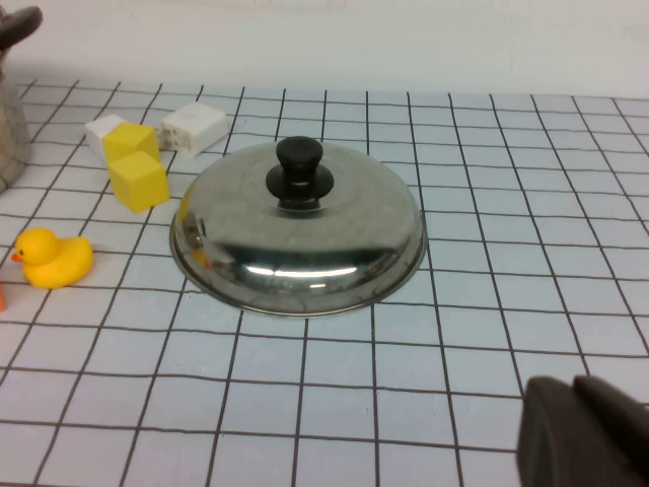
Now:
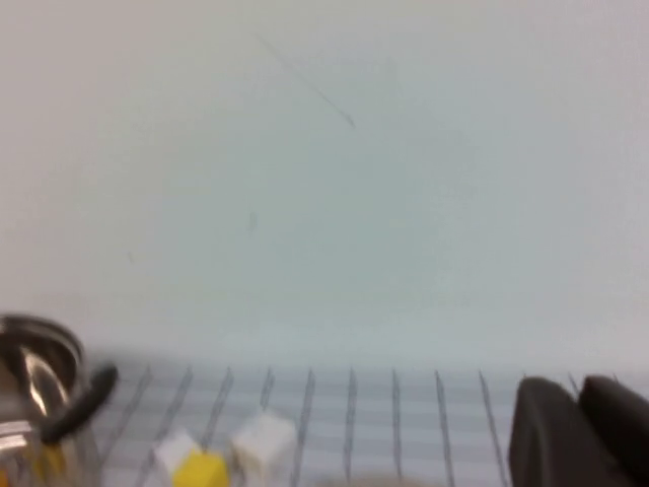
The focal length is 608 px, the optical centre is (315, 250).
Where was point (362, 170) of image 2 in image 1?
out of view
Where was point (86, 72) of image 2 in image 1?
out of view
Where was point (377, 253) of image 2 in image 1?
out of view
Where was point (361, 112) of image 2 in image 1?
out of view
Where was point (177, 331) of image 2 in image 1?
[105, 36]
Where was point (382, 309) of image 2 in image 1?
[315, 12]
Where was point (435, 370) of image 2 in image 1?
[364, 84]
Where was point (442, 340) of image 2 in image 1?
[373, 49]
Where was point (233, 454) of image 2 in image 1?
[164, 133]
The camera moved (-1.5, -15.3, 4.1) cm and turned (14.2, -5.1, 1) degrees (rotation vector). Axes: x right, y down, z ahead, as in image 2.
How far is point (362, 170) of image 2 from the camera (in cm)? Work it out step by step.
Match in image 1: out of view, so can't triangulate
Estimated depth ≈ 59.4 cm
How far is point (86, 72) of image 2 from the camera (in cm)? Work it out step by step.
Match in image 1: out of view, so can't triangulate
Estimated depth ≈ 57.6 cm
